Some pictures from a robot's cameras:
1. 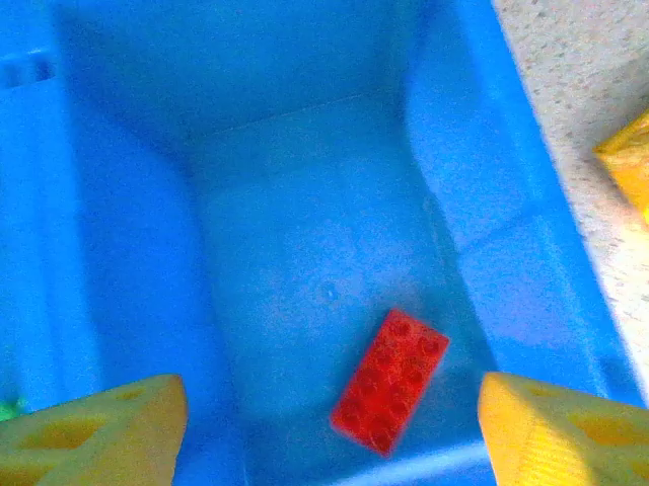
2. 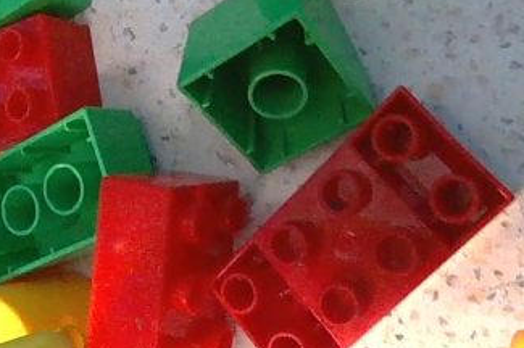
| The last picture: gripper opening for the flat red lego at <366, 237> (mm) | 31 |
